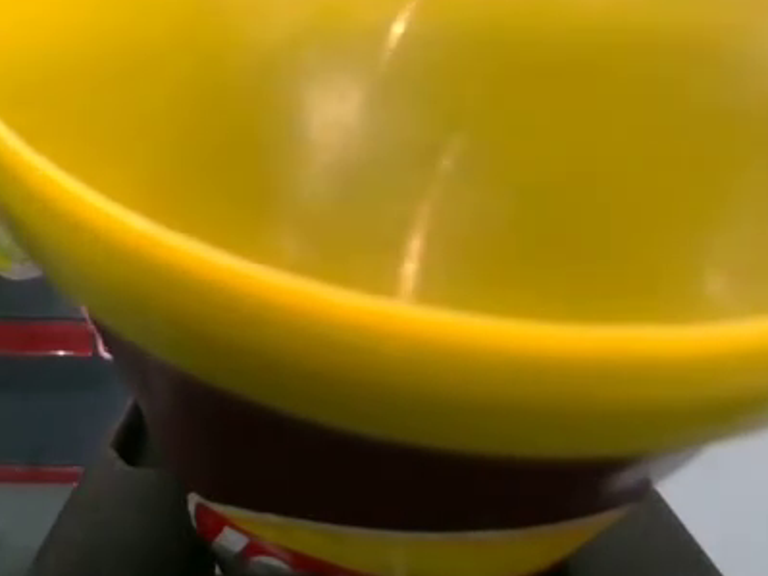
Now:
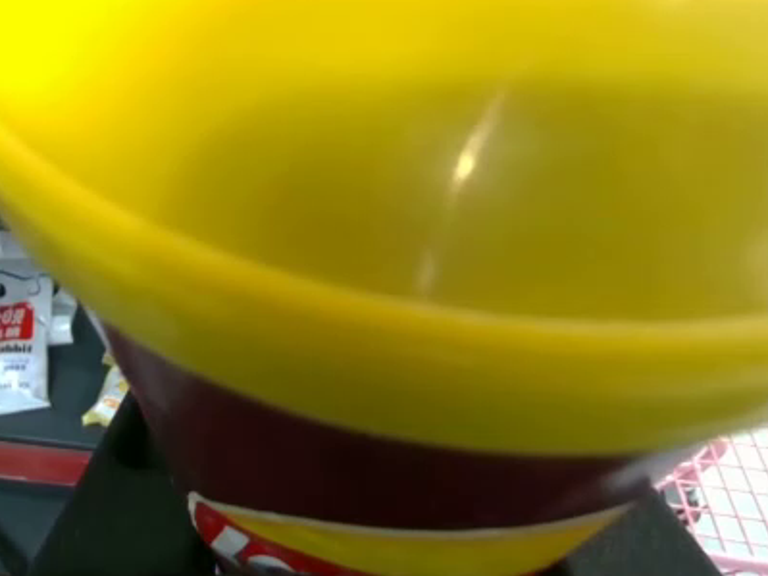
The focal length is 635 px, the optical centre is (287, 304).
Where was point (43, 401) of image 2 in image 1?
out of view
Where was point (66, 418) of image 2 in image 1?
out of view
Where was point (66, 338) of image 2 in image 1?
out of view
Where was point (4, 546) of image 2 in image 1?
out of view
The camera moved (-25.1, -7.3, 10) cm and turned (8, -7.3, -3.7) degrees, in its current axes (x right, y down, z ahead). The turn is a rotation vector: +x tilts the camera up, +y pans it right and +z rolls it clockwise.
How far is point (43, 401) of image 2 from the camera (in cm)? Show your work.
In image 1: out of view, so can't triangulate
Depth by eye ≈ 66.0 cm
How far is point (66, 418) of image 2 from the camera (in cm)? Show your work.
In image 1: out of view, so can't triangulate
Depth by eye ≈ 65.8 cm
